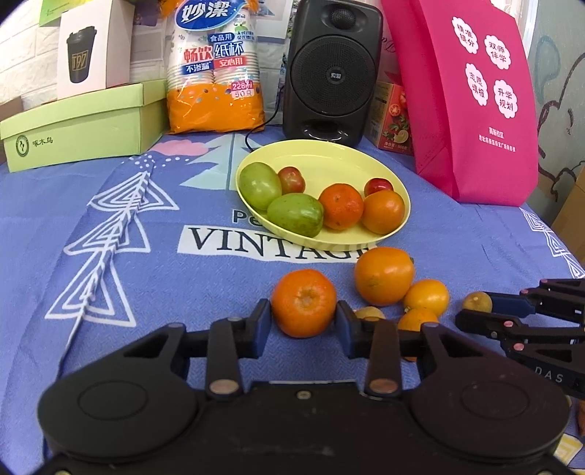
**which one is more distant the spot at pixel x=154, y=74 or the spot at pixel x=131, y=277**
the spot at pixel x=154, y=74

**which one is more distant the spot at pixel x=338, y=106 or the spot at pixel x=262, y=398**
the spot at pixel x=338, y=106

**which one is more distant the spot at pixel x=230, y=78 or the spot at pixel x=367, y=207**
the spot at pixel x=230, y=78

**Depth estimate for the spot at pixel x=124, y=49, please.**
296 millimetres

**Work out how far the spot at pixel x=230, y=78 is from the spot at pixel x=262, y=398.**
420 millimetres

